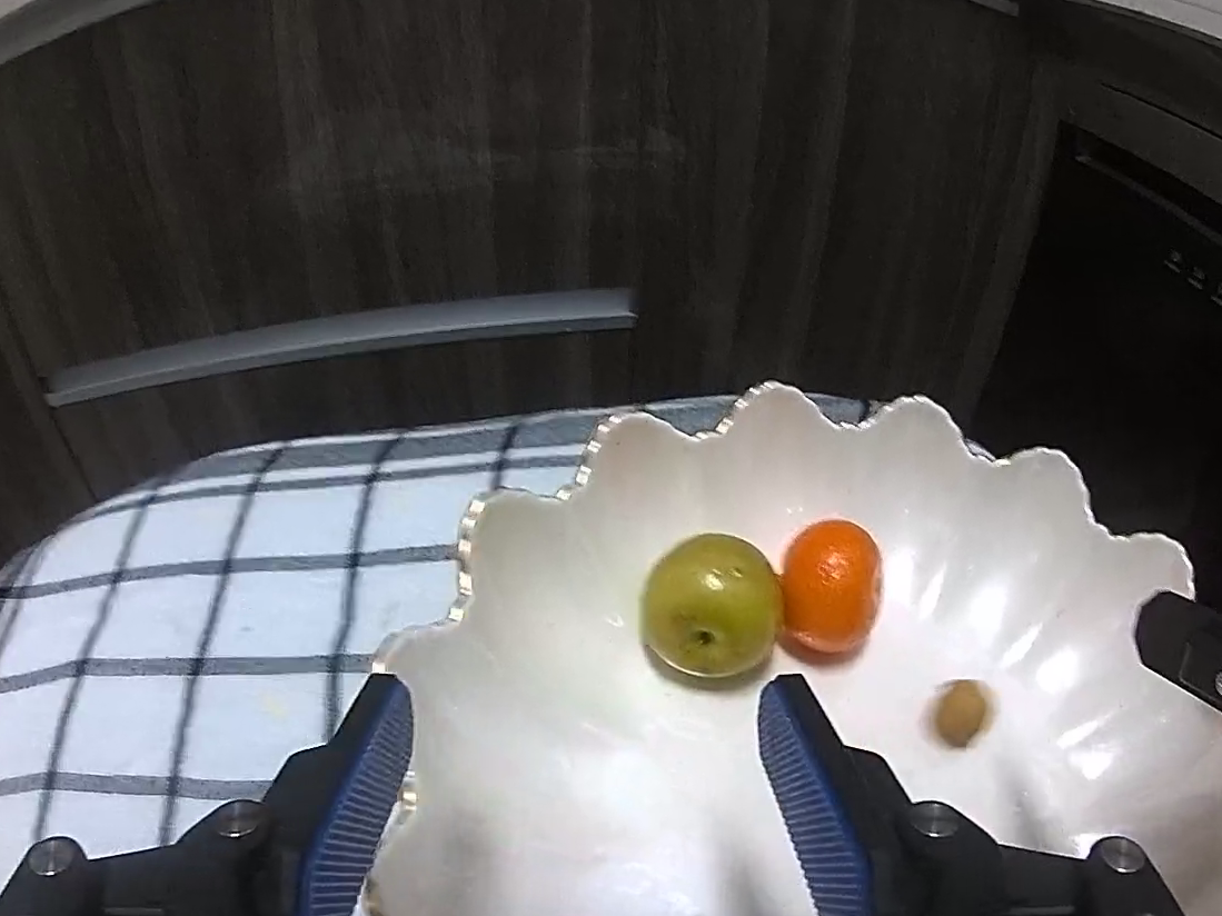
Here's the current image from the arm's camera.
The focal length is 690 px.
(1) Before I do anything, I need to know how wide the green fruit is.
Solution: 0.045 m
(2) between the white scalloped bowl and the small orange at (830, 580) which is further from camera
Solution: the small orange
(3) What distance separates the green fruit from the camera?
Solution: 0.208 m
